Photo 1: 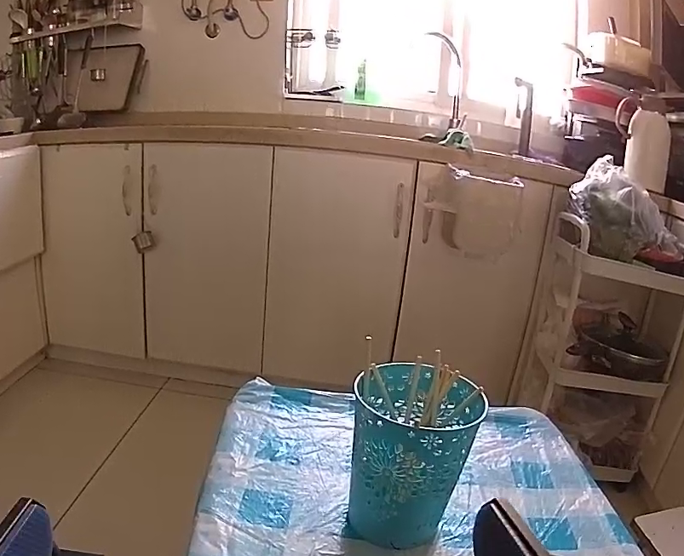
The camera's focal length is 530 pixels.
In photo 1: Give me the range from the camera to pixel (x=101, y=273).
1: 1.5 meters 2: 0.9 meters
1
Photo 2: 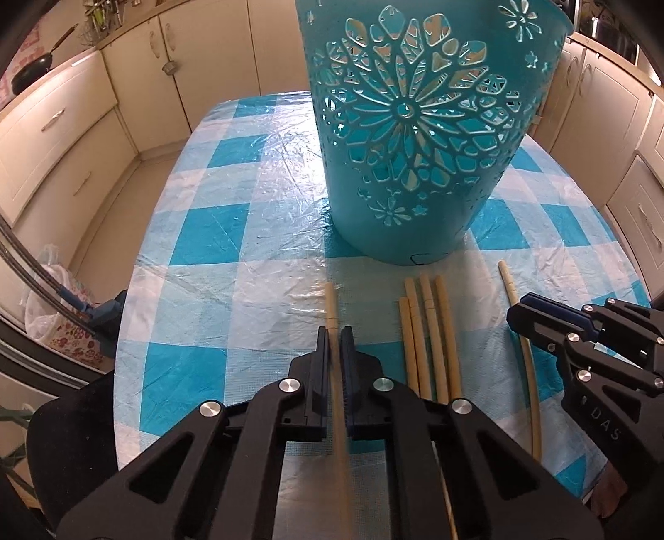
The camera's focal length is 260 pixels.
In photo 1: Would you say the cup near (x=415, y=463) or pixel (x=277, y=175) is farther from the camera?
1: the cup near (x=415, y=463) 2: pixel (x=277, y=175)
2
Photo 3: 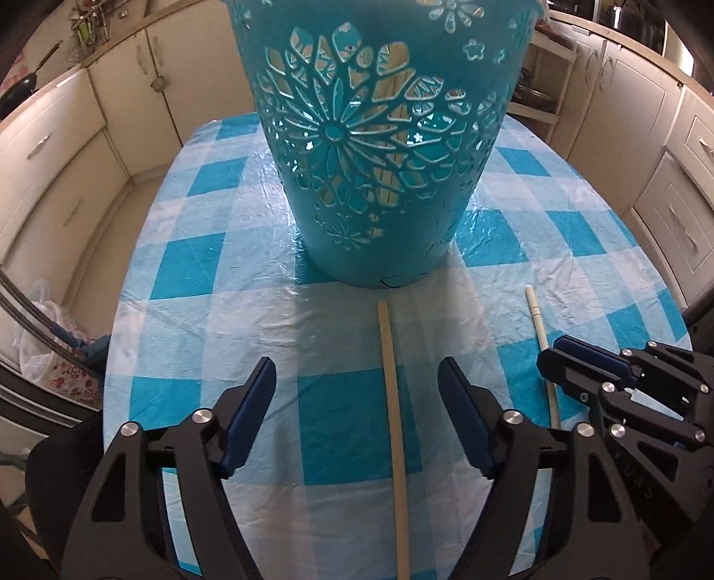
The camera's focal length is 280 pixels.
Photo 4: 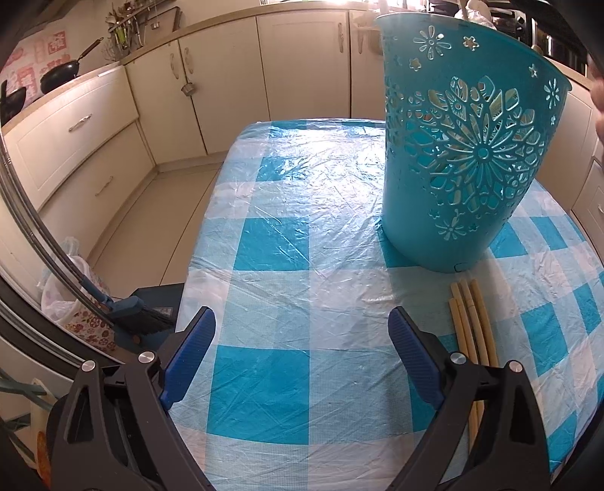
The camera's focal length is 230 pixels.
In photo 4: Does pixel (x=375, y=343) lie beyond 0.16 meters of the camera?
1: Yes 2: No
2
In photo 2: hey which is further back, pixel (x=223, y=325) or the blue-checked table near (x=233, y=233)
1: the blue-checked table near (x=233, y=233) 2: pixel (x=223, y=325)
1
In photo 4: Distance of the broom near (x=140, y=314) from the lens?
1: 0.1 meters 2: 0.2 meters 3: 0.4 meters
3
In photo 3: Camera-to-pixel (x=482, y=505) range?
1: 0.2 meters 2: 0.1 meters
2
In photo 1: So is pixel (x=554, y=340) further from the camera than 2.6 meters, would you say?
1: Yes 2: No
2
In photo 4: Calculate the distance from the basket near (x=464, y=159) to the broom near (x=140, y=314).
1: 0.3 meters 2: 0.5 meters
2
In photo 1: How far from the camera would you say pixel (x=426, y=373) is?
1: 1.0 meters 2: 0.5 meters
2
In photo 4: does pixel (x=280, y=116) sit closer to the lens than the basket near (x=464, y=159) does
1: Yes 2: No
2
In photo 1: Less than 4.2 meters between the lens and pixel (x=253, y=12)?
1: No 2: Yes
2
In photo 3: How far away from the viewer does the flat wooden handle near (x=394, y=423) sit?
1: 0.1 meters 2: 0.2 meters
1
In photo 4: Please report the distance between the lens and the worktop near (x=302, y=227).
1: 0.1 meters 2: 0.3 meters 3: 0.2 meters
3
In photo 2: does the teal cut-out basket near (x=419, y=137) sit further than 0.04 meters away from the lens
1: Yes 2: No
1
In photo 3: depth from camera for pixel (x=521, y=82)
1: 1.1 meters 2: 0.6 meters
2
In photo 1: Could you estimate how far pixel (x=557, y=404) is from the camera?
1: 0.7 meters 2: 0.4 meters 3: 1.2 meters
3
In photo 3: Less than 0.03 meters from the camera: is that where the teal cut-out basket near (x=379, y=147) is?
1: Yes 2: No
2
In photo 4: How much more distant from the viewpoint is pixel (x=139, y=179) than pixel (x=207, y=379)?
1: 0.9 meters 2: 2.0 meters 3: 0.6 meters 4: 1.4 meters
1
